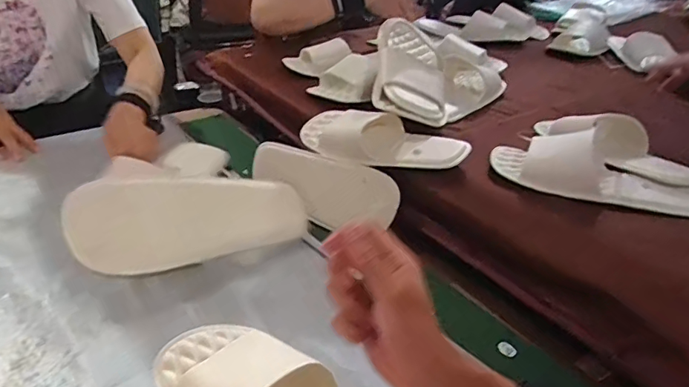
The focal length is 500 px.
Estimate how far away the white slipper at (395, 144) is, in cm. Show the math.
Opposite edges: (299, 133), (471, 145)
True span across the view ~ 23.1 cm
Apparent span = sqrt((471 - 299)**2 + (145 - 133)**2) = 172 px
Depth = focal length * true span / apparent span = 500 * 23.1 / 172 = 67.2 cm
